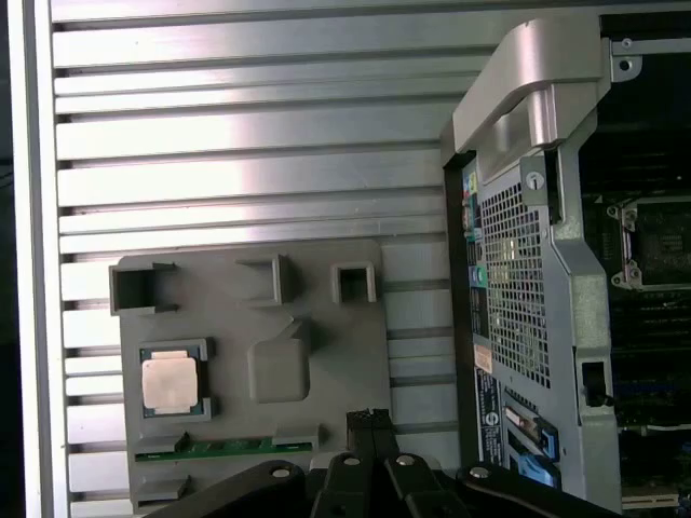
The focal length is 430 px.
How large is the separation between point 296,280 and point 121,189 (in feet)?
0.552

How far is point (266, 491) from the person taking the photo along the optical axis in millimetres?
97

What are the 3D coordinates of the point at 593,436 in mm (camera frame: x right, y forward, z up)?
(111, 189, -77)

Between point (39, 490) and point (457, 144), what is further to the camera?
point (39, 490)

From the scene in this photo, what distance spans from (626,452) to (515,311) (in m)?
0.188

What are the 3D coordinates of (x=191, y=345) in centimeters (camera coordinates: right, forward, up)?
(-12.1, 34.0, -6.6)

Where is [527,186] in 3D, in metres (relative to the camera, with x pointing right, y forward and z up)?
(0.089, 0.207, 0.038)

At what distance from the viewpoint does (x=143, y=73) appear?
14.36 inches

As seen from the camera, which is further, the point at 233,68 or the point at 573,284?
the point at 233,68

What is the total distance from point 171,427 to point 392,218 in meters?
0.251

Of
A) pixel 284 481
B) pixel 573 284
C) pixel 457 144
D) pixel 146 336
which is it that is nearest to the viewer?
pixel 284 481

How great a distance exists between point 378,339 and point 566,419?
0.172m

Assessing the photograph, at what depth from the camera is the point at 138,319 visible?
1.155 feet

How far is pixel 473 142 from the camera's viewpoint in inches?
11.24

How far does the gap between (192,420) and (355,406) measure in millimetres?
130

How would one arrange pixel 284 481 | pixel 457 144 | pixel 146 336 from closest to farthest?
pixel 284 481
pixel 457 144
pixel 146 336

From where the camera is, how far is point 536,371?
0.759 feet

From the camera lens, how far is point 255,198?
0.362 m

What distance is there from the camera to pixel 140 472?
34.7cm

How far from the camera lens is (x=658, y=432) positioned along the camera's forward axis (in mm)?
270

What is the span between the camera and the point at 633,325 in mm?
338

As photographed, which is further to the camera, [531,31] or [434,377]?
[434,377]

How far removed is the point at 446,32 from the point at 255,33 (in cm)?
16.5
